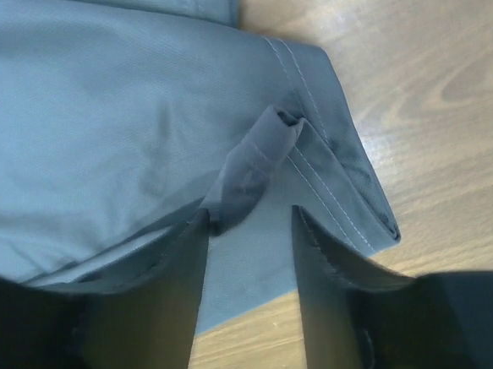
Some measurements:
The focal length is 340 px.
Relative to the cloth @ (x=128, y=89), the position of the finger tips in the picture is lower.
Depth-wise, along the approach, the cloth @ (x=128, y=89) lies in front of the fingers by 6 cm.
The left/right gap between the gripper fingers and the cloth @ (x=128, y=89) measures 6 cm to the left.
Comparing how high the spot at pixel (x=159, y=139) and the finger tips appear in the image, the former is higher.
